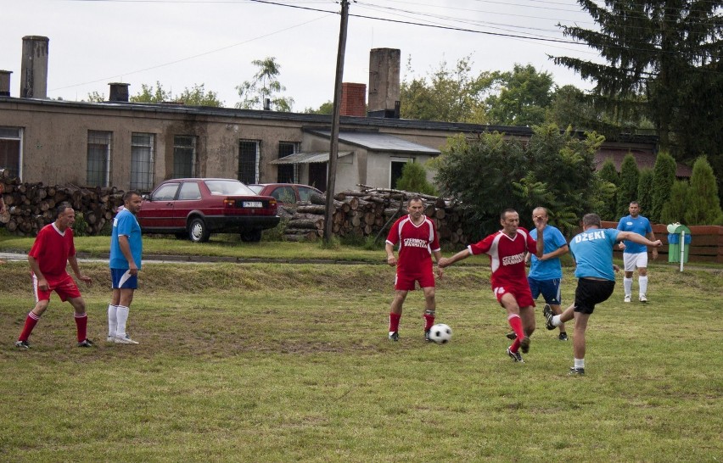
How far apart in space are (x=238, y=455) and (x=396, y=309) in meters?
7.03

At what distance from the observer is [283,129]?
132 feet

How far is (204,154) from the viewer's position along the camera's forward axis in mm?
38781

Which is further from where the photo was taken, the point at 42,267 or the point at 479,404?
the point at 42,267

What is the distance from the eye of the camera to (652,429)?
8.68m

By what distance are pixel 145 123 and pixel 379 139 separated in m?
8.98

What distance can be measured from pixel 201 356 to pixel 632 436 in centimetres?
593

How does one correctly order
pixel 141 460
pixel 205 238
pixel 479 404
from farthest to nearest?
pixel 205 238, pixel 479 404, pixel 141 460

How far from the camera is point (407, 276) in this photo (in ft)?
47.4

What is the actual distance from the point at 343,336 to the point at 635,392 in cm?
541

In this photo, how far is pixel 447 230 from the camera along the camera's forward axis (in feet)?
106

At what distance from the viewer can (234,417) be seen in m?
9.04

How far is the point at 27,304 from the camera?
17359 mm

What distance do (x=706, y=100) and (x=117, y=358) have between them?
129 ft

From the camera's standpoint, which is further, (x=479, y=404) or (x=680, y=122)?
(x=680, y=122)

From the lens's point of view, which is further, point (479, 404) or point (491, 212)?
point (491, 212)

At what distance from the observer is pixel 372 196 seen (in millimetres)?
31797

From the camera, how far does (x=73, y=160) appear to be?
3647 cm

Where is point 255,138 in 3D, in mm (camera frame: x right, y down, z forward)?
(-4015, -3531, 39719)

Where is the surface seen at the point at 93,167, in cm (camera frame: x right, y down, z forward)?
(-952, -228, 3716)

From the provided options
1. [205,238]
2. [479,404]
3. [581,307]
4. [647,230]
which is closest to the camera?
[479,404]

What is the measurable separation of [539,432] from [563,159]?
22.8m

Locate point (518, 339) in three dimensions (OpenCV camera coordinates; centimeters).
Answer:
(185, 127, 1227)
